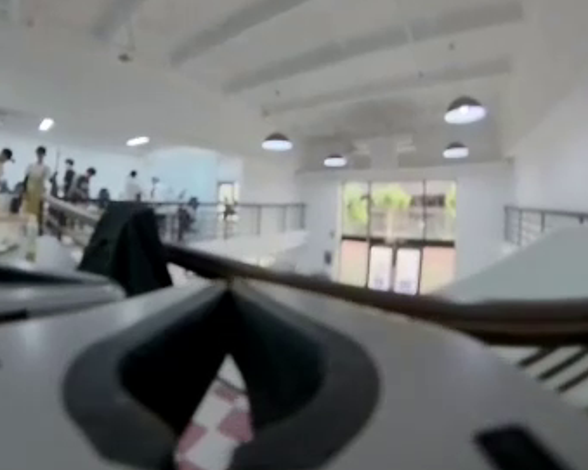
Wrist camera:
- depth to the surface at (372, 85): 428 centimeters
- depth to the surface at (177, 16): 235 centimeters
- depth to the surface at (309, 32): 298 centimeters
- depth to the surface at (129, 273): 54 centimeters
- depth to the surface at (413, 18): 261 centimeters
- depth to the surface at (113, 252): 51 centimeters
